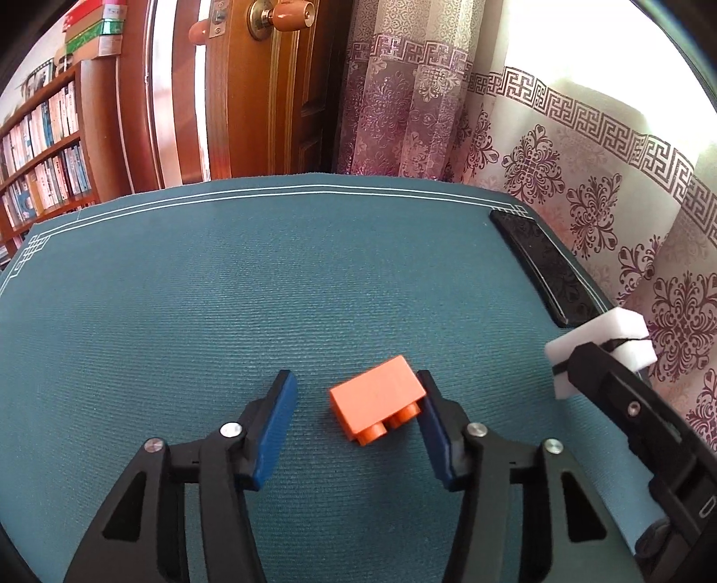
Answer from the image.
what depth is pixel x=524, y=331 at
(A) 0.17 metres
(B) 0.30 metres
A
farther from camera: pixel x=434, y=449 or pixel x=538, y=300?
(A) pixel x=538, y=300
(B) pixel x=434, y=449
A
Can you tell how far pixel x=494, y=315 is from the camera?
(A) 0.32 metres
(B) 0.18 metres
B
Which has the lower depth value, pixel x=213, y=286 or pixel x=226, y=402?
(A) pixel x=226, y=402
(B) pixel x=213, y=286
A
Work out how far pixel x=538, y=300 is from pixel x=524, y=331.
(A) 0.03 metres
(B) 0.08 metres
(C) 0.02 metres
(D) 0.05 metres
D
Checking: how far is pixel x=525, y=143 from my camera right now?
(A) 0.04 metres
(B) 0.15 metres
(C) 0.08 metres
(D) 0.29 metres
D
